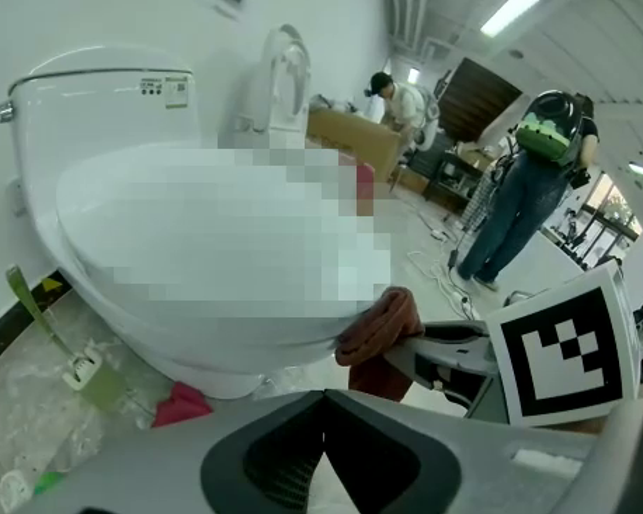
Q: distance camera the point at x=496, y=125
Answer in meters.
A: 3.174 meters.
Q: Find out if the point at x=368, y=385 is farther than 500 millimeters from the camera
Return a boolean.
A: False
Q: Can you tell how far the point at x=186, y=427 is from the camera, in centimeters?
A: 5.6 centimeters.
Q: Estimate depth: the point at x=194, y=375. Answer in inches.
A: 14.3 inches.
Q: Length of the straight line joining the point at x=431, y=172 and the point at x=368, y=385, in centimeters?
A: 414.9 centimeters.
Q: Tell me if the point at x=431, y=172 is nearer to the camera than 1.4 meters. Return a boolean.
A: False
